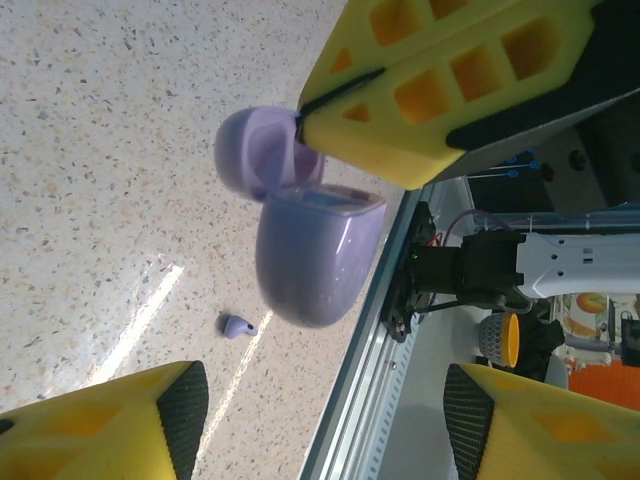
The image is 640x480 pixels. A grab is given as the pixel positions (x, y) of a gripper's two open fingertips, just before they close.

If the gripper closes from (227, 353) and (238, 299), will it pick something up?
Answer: Yes

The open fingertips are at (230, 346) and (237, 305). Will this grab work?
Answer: Yes

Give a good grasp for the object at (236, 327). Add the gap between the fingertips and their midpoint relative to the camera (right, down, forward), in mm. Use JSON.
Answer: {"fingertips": [[229, 363], [245, 292]], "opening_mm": 50, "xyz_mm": [-58, 62, 273]}

